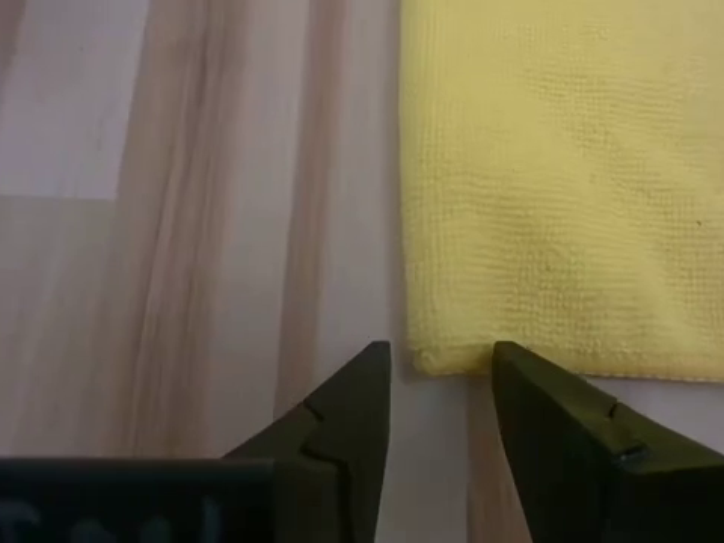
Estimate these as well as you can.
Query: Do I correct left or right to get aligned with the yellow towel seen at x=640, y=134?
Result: right
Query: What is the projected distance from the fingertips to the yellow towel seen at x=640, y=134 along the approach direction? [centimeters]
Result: 4.0 cm
